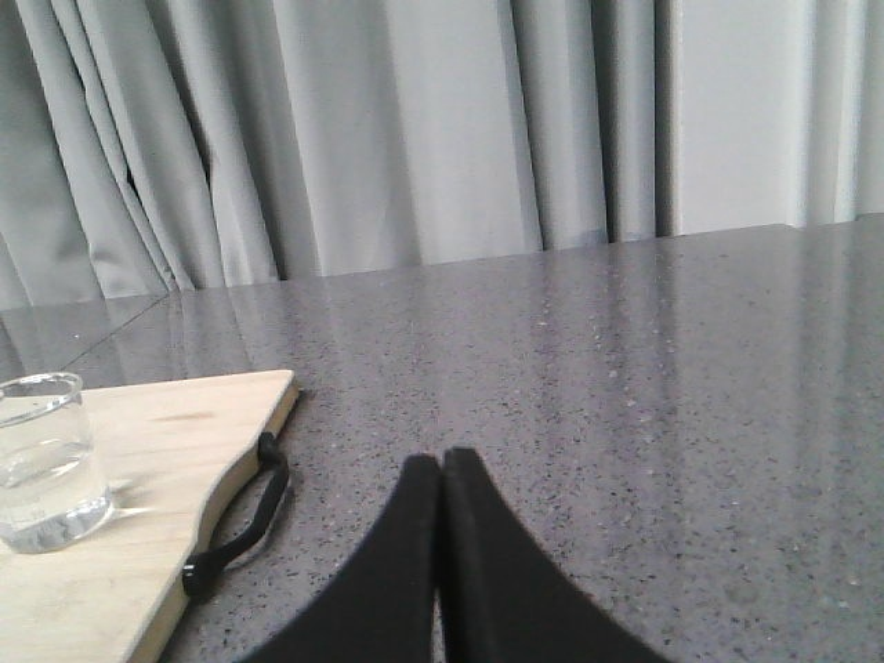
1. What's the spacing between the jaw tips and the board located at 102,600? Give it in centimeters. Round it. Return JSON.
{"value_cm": 19}
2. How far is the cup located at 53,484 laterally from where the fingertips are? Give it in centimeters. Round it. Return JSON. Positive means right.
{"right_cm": -16}
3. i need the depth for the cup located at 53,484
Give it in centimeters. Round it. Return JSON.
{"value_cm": 28}
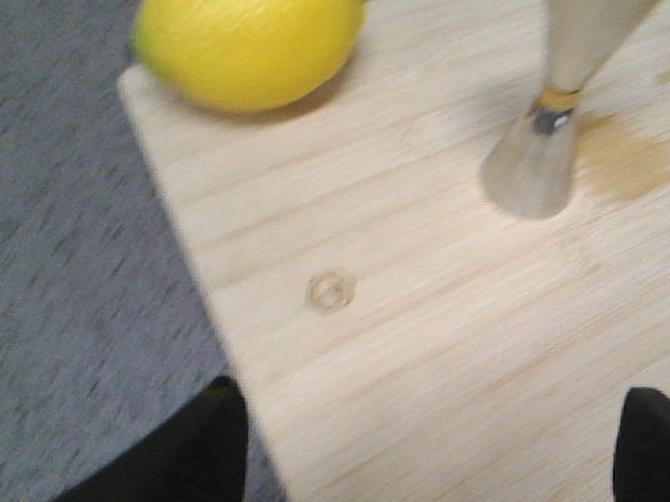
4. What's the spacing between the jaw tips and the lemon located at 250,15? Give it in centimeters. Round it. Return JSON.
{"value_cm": 19}
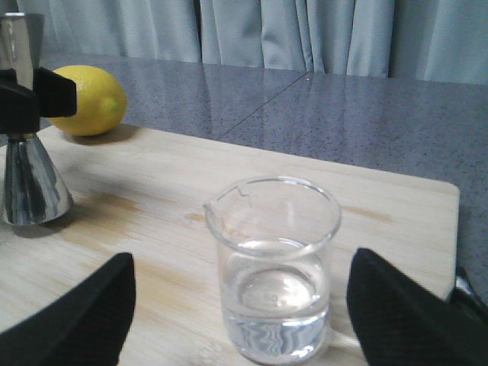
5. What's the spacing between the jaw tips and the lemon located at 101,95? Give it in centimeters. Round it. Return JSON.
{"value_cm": 26}
